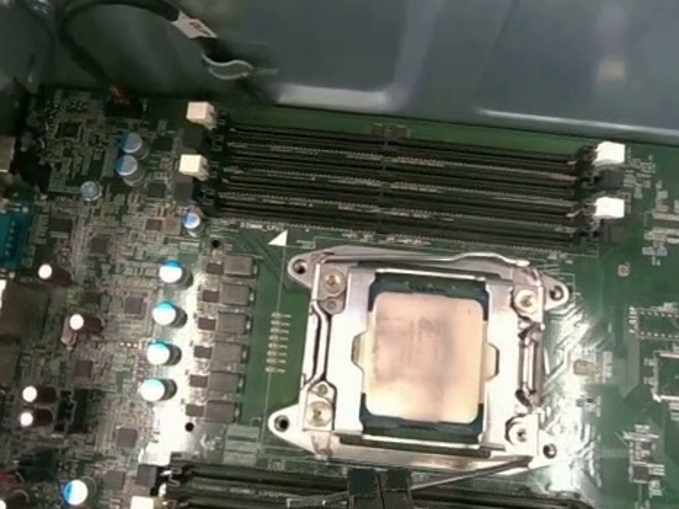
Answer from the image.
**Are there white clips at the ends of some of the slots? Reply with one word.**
Yes

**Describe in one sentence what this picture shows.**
A close view from above of a green computer circuit board, with a square metal-framed part near the middle and long black slots above and below it.

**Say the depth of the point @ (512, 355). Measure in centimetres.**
19.8

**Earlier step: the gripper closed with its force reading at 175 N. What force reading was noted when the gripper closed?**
The force reading was 175 N.

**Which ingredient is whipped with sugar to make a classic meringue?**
Egg whites

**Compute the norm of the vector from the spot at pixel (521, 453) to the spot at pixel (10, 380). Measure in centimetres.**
17.8

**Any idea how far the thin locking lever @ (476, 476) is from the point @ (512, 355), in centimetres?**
4.3

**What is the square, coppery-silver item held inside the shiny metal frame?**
A computer processor (CPU)

